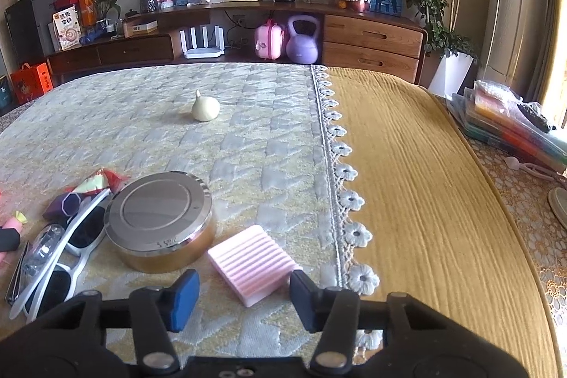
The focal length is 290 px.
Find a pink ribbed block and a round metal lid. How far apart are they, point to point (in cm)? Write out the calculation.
Pink ribbed block: pixel (255, 266), depth: about 16.8 cm
Round metal lid: pixel (161, 211), depth: about 18.2 cm
Gap across the image: about 6.7 cm
Depth gap = 18.2 - 16.8 = 1.4 cm
Distance = sqrt(gap across the image^2 + depth gap^2) = sqrt(6.7^2 + 1.4^2) = 6.8 cm
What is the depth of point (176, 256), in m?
0.172
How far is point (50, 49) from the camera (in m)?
1.662
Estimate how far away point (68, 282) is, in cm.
16.6
